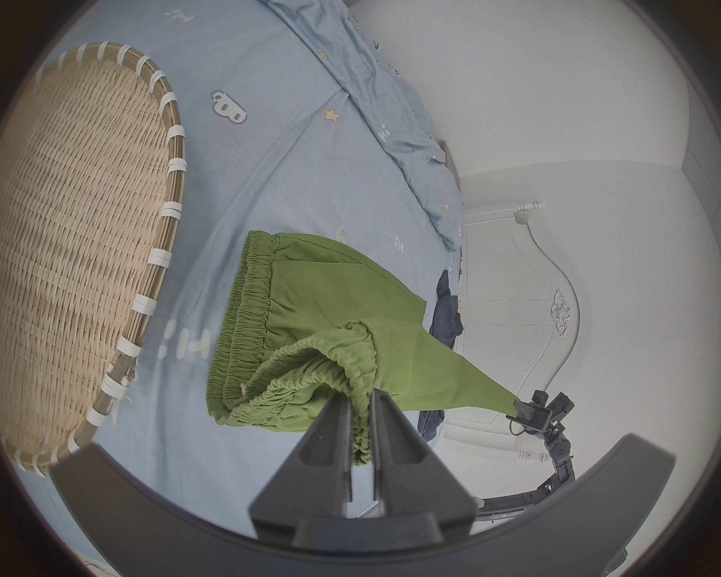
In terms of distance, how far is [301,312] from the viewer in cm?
20.6

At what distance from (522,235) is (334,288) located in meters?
1.250

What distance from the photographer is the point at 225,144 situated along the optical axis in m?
0.149

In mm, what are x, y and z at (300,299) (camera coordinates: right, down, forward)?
(-66, 11, 211)

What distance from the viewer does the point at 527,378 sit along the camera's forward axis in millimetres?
684

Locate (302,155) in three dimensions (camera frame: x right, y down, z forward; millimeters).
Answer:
(-80, -185, 231)

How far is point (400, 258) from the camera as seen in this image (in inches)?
17.89

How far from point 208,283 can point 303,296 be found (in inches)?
3.90

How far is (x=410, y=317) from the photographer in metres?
0.445

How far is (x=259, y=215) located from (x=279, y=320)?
0.115 m

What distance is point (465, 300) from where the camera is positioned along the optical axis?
1028 mm

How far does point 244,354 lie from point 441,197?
2.387 ft

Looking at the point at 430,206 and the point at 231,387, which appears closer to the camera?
the point at 231,387

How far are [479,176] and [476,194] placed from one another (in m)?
0.233

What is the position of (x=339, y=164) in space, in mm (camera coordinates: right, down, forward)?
(-34, -210, 293)

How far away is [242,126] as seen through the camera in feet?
0.527

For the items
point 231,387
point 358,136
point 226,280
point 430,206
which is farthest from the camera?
point 430,206

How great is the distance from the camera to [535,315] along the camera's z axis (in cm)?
75.9

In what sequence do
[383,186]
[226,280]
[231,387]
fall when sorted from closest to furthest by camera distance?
[231,387], [226,280], [383,186]

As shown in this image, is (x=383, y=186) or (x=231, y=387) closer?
(x=231, y=387)

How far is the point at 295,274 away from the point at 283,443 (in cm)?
21.1

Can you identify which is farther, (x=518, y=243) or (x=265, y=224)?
(x=518, y=243)

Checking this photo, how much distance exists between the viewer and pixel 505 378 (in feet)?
2.449
